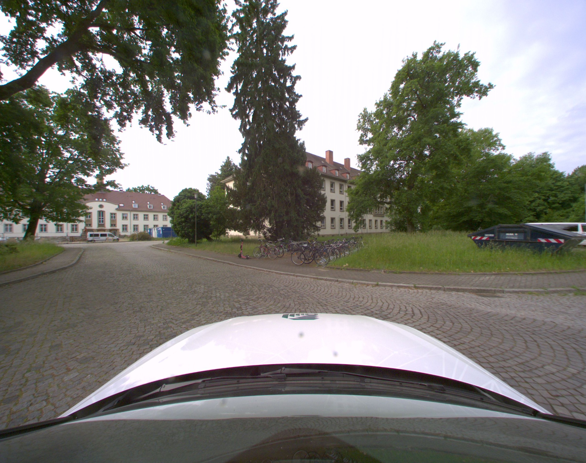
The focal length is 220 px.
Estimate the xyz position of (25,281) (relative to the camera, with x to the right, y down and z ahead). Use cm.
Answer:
(-1023, 189, 825)

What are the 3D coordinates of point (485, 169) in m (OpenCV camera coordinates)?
(27.98, -8.90, 32.54)

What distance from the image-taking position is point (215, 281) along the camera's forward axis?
7230mm

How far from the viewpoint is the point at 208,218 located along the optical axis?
2400cm

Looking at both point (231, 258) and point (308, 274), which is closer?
point (308, 274)

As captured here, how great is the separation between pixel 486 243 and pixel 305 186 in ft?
59.4

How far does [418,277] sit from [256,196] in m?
14.5

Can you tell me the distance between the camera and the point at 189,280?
7.36 meters

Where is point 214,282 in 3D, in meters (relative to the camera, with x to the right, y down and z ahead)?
(-2.65, 1.65, 7.03)

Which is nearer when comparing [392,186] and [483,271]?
[483,271]

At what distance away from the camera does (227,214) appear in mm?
23198

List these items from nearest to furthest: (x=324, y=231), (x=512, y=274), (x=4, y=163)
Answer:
(x=512, y=274) < (x=4, y=163) < (x=324, y=231)

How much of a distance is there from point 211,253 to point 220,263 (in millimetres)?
6193

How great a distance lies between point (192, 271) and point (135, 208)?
85.3 meters

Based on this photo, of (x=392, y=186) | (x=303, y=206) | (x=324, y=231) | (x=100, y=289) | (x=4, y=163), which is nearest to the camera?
(x=100, y=289)

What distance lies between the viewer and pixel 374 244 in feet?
30.3

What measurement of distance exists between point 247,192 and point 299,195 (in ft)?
15.6

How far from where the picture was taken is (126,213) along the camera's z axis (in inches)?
2906

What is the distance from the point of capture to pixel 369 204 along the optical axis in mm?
27177

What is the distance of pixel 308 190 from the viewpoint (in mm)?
22635

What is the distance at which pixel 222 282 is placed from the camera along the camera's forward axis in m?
7.01

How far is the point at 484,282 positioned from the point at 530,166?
50416 millimetres
